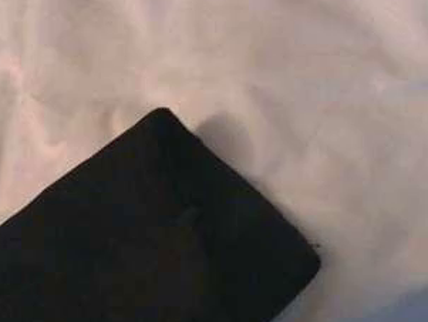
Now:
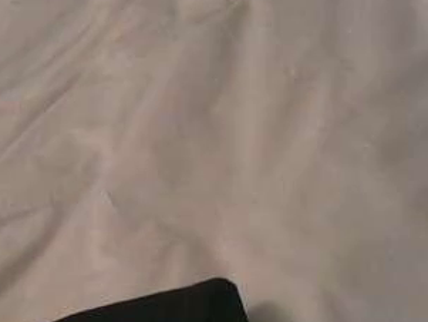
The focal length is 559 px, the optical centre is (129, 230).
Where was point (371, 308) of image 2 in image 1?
[282, 79]
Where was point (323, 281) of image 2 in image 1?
[238, 78]
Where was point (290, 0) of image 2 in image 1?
out of view
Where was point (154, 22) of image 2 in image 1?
out of view
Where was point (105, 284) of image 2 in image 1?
[67, 165]
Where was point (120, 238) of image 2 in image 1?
[61, 126]
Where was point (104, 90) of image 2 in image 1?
out of view
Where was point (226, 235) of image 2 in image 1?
[149, 83]
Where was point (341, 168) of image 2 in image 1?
out of view
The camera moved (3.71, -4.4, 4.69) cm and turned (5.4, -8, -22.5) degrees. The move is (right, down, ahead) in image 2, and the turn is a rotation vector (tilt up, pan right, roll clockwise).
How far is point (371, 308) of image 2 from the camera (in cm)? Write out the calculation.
Same point in image 1: (282, 79)
Lens distortion: small
Corrected for the turn = (282, 79) rotated by (-5.4, 8, 22.5) degrees = (404, 214)
Disparity in y = 214 - 308 = -94 px
Pixels from centre = 214 - 230 = -16 px
Depth = (focal length · move down - pixels from centre · move ahead) / disparity = (559 · (-4.4) - (-16) · 4.69) / (-94) = (-2459.6 - (-75.04)) / (-94) = -2384.56 / (-94) = 25.4 cm
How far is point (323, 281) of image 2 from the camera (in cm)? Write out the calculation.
Same point in image 1: (238, 78)
Lens distortion: small
Corrected for the turn = (238, 78) rotated by (-5.4, 8, 22.5) degrees = (359, 196)
Disparity in y = 196 - 281 = -85 px
Pixels from centre = 196 - 230 = -34 px
Depth = (focal length · move down - pixels from centre · move ahead) / disparity = (559 · (-4.4) - (-34) · 4.69) / (-85) = (-2459.6 - (-159.46)) / (-85) = -2300.14 / (-85) = 27.1 cm
